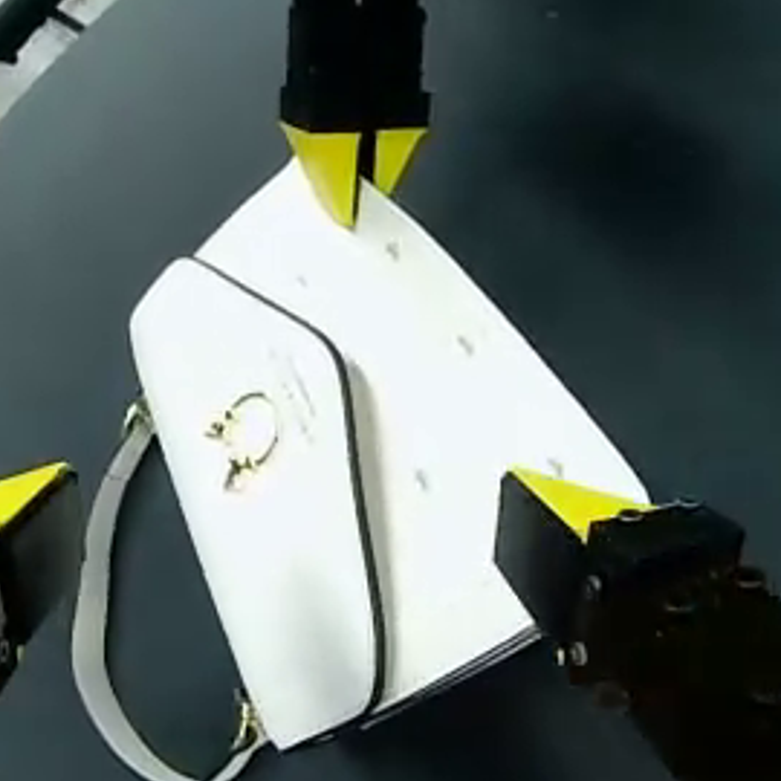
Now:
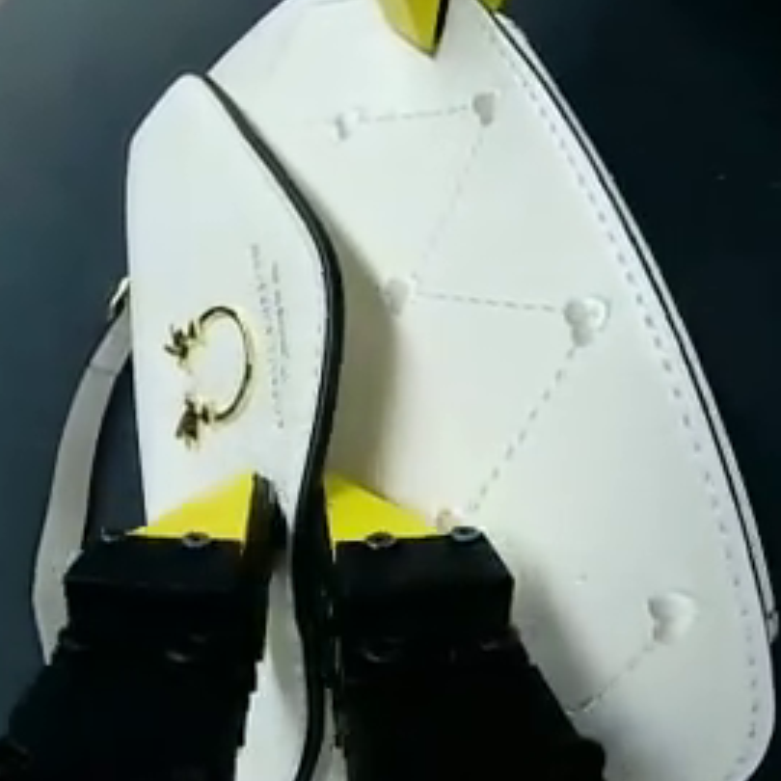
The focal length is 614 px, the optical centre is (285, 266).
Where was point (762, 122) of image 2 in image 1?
[582, 245]
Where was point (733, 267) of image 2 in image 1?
[563, 345]
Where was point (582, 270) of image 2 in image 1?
[439, 351]
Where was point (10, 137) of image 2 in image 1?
out of view
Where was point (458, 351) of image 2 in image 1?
[373, 409]
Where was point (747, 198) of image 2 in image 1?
[572, 298]
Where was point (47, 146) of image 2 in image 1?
[30, 299]
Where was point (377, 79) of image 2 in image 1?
[311, 249]
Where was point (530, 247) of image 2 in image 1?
[409, 343]
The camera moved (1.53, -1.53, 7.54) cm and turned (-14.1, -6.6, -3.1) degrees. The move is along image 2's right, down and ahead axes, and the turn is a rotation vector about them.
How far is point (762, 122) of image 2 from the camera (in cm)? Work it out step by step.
Same point in image 1: (582, 245)
Lens distortion: too large to triangulate
Depth by eye ~ 12.6 cm
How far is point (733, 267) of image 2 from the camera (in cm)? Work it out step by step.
Same point in image 1: (563, 345)
Lens distortion: too large to triangulate
Depth by eye ~ 12.3 cm
